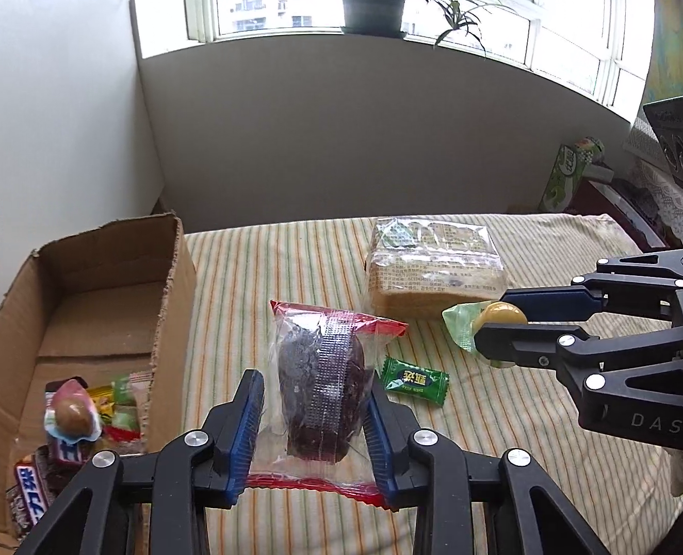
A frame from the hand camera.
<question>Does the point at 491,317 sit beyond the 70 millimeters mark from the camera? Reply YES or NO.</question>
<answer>YES</answer>
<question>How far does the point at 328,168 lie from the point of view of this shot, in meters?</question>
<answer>0.712 meters</answer>
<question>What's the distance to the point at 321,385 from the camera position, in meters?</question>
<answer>0.087 meters</answer>
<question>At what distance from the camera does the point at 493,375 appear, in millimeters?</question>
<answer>204 millimeters</answer>
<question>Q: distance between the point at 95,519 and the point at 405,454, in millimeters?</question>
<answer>76 millimeters</answer>
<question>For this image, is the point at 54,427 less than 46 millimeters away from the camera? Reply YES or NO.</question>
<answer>NO</answer>
